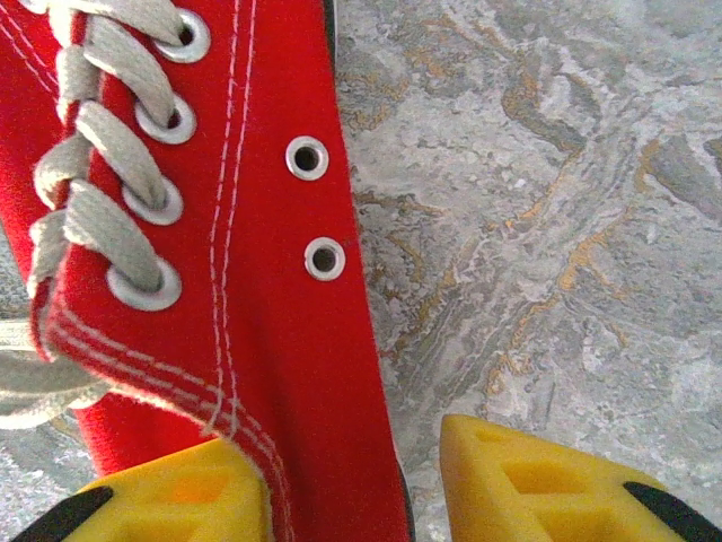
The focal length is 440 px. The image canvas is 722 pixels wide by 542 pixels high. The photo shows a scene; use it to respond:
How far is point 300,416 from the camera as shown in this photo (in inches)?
3.18

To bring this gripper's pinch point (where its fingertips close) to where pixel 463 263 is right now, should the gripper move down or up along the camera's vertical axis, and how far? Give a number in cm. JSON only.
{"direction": "up", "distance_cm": 3.8}

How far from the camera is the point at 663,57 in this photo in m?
0.112

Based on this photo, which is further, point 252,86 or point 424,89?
point 424,89

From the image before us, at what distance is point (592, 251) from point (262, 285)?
0.091 metres

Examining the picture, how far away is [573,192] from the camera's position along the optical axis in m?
0.118

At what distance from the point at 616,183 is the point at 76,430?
17.1 centimetres

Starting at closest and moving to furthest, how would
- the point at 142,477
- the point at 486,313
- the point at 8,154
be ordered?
the point at 142,477, the point at 8,154, the point at 486,313

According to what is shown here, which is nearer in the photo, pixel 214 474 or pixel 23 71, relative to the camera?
pixel 214 474

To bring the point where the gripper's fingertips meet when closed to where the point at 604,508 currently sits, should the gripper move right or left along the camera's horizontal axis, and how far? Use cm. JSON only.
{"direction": "right", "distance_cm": 3.1}

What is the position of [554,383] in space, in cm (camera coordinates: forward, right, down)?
(12.5, 5.5, 3.2)

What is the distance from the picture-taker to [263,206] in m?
0.080

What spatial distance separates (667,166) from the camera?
4.56 inches

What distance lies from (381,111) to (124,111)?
0.066 meters

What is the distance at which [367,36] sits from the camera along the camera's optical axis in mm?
114

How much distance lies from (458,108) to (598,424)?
0.319 feet

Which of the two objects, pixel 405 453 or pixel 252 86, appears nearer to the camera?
pixel 252 86

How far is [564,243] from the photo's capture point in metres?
0.119

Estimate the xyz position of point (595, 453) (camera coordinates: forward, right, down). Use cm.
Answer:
(12.7, 6.8, 5.3)

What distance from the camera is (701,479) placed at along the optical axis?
0.127 meters

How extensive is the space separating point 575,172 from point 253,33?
0.087 meters

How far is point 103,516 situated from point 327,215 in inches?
2.30

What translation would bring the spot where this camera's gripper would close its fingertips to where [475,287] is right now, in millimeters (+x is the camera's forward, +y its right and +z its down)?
(28, 30, -31)

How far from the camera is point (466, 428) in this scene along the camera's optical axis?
0.083m

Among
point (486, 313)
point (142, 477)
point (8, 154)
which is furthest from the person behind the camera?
point (486, 313)

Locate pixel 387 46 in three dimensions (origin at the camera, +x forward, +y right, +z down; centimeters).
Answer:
(11.4, 0.6, -5.8)

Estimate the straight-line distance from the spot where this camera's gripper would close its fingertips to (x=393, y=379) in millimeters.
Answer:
34
